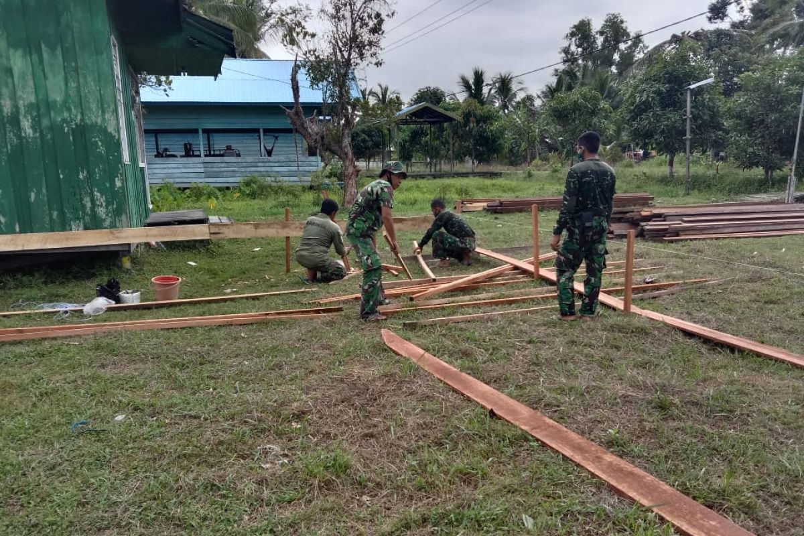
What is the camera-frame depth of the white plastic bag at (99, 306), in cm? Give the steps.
Opposite edges: (85, 315), (108, 299)
True size across the view ≈ 31.3 cm
Apparent size = √((108 − 85)² + (315 − 299)²) = 28 px
Focal length ≈ 560 px
Depth = focal length × true size ÷ apparent size = 560 × 31.3 ÷ 28 = 626.0 cm
